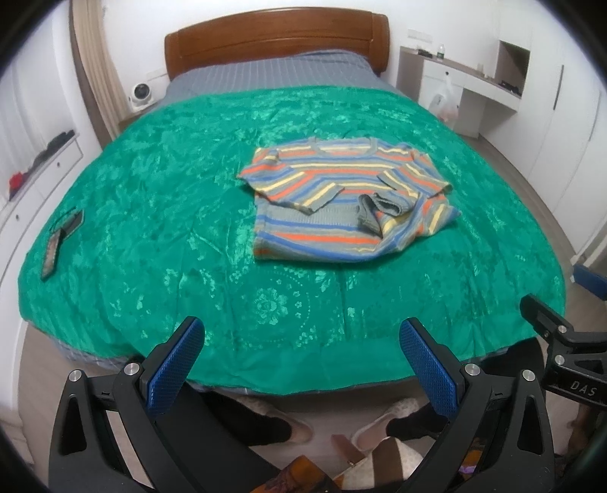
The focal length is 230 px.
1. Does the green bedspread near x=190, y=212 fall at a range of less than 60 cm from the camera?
yes
